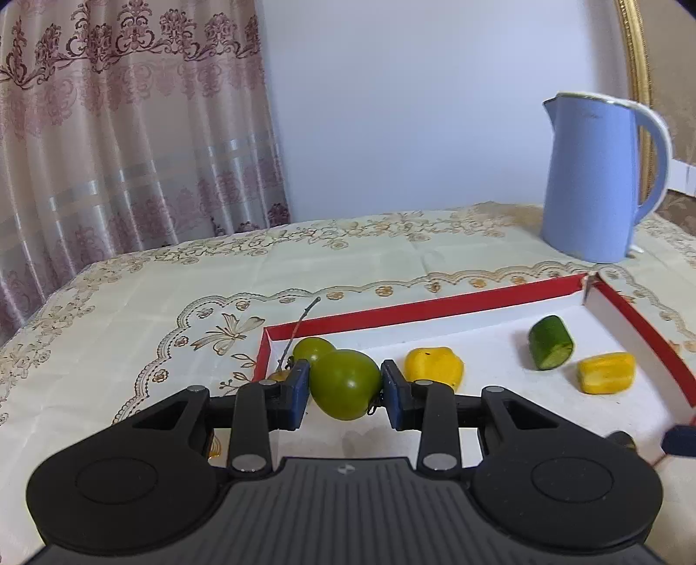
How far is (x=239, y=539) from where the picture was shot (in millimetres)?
40

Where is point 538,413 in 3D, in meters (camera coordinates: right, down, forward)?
(0.054, 0.035, 0.075)

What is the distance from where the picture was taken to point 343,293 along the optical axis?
35.4 cm

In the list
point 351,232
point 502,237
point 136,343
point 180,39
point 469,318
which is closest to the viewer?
point 469,318

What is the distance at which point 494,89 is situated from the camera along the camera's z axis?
82.3cm

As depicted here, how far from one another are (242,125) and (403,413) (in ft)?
4.05

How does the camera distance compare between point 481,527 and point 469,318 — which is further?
point 469,318

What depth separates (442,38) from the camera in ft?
2.60

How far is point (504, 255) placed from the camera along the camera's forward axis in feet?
1.28

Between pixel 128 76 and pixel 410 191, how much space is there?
1.01 metres

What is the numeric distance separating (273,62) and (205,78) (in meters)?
0.28

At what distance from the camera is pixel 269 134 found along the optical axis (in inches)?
45.32

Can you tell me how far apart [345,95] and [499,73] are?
0.54 m

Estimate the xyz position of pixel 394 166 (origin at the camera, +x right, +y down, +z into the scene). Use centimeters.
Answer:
(17.2, -43.6, 109.4)

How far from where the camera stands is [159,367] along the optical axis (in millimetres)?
274

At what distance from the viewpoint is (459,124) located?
0.94 metres

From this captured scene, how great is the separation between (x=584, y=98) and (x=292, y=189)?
113.2cm

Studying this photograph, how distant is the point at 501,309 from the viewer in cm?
26.4

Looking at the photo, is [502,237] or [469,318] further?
[502,237]

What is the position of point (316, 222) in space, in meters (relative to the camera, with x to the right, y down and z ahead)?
(-0.050, -0.117, 0.561)

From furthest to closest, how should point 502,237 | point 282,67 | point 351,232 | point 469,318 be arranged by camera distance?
point 282,67, point 351,232, point 502,237, point 469,318

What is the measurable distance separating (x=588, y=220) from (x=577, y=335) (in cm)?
20.6

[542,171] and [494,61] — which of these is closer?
[494,61]
